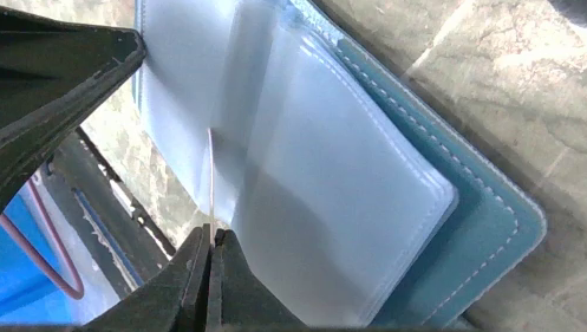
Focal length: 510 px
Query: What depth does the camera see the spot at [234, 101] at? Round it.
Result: Somewhere near 16 cm.
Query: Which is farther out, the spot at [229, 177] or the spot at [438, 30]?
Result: Probably the spot at [229, 177].
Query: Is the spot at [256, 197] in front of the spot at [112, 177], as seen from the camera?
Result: Yes.
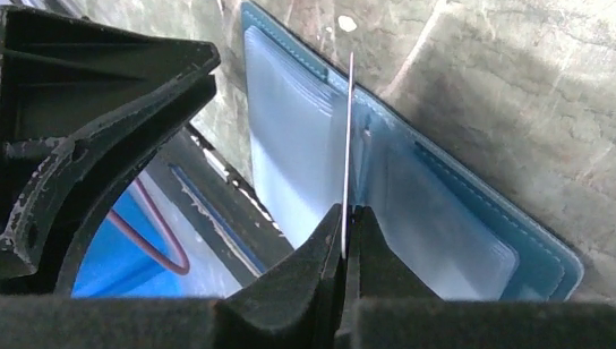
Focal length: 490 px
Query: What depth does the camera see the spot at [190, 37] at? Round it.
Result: Somewhere near 27 cm.
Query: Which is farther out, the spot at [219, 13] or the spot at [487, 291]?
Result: Probably the spot at [219, 13].
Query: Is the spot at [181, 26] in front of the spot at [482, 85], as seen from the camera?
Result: No.
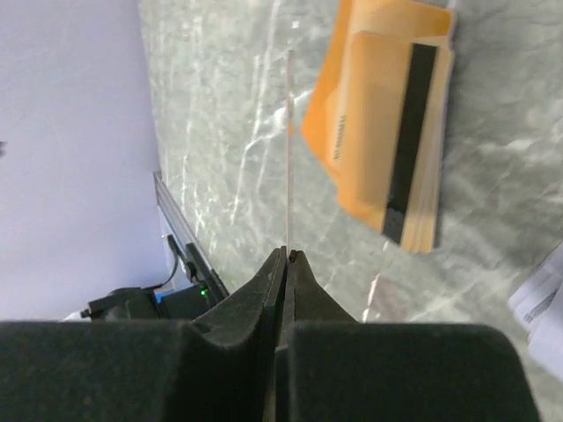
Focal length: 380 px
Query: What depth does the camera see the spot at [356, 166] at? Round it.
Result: Somewhere near 18 cm.
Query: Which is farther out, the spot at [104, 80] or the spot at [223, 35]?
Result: Probably the spot at [104, 80].
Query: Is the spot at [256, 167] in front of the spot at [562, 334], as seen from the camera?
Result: No.
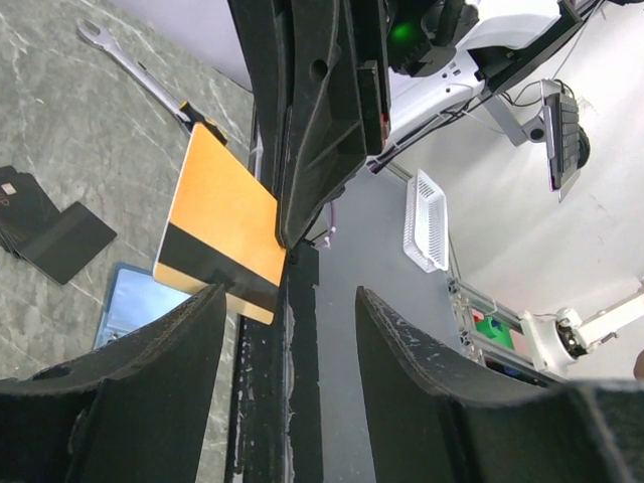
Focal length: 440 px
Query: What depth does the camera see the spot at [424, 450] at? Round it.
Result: Somewhere near 6 cm.
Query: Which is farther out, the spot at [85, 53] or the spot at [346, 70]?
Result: Probably the spot at [85, 53].
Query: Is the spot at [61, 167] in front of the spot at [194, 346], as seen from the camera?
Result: No.
